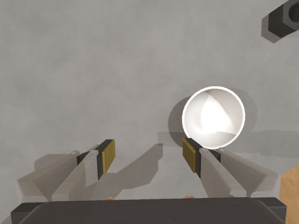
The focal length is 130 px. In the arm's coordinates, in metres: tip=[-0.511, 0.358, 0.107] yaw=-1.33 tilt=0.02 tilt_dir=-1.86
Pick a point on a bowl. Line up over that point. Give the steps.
Bowl: at (213, 117)
Spot straight below the gripper: (148, 135)
Error right in the picture ≈ 0.098 m
Error up in the picture ≈ 0.027 m
Picture right, in the arm's axes = (cos(yaw), sin(yaw)) = (cos(-1.33), sin(-1.33)) = (0.238, -0.971)
Picture up, in the arm's axes = (-sin(yaw), cos(yaw)) = (0.971, 0.238)
Move = error right × picture right + error up × picture up = 0.098 × (0.238, -0.971) + 0.027 × (0.971, 0.238) = (0.050, -0.089) m
Target = tip + move = (-0.511, 0.358) + (0.050, -0.089) = (-0.461, 0.269) m
Distance to move = √(0.050² + (-0.089)²) = 0.102 m
Lined up already (within 0.02 m)? 0.102 ≥ 0.02, so no
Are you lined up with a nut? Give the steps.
Nut: at (282, 20)
Spot straight below the gripper: (148, 135)
Error right in the picture ≈ 0.174 m
Error up in the picture ≈ 0.153 m
Picture right, in the arm's axes = (cos(yaw), sin(yaw)) = (cos(-1.33), sin(-1.33)) = (0.238, -0.971)
Picture up, in the arm's axes = (-sin(yaw), cos(yaw)) = (0.971, 0.238)
Move = error right × picture right + error up × picture up = 0.174 × (0.238, -0.971) + 0.153 × (0.971, 0.238) = (0.190, -0.133) m
Target = tip + move = (-0.511, 0.358) + (0.190, -0.133) = (-0.321, 0.225) m
Distance to move = √(0.190² + (-0.133)²) = 0.232 m
Lined up (within 0.02 m)? 0.232 ≥ 0.02, so no
